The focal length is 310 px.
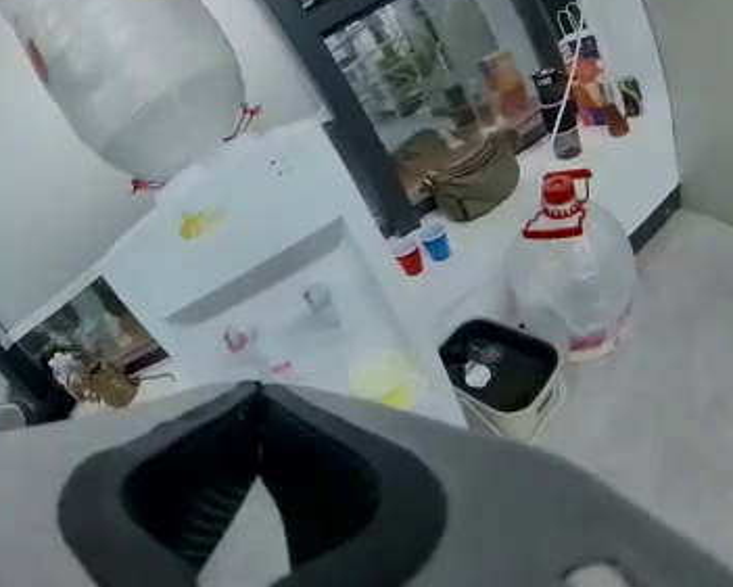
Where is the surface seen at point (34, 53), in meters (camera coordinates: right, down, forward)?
(-0.379, -0.285, 0.166)

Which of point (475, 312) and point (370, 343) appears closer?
point (370, 343)

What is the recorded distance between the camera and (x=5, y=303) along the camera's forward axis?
0.765m

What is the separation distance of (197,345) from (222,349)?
0.037 meters

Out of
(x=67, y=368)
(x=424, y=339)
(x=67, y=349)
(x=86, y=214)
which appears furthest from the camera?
(x=67, y=349)

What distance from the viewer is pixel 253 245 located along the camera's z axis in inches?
12.27

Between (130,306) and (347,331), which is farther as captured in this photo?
(347,331)

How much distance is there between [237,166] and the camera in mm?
270

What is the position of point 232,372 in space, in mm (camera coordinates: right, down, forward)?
(-179, 117, 418)

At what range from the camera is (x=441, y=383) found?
50.6 cm

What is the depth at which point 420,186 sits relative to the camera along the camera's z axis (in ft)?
3.121

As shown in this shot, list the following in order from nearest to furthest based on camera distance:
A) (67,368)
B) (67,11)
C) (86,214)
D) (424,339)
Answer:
(67,11)
(424,339)
(86,214)
(67,368)

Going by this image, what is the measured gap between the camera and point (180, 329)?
352 mm

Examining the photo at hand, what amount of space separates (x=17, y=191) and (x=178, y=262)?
1.045 m

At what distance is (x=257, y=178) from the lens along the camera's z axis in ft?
0.922

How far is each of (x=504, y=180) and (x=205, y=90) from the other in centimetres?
81.8

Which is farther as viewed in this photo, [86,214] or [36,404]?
[36,404]

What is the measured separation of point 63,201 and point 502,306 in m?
1.376

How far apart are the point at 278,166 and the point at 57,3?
0.333 metres

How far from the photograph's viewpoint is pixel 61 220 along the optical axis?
709mm

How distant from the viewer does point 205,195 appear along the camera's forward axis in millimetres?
272

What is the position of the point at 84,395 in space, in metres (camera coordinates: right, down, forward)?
(-1.068, 0.479, 0.932)

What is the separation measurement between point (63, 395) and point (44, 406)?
0.391 feet
